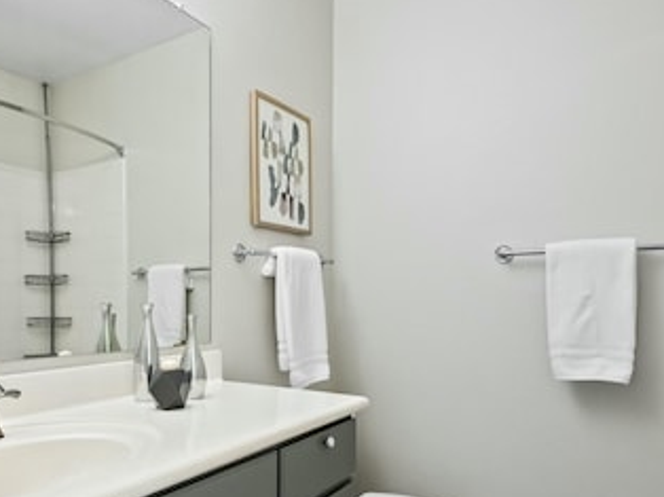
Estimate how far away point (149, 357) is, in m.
1.301
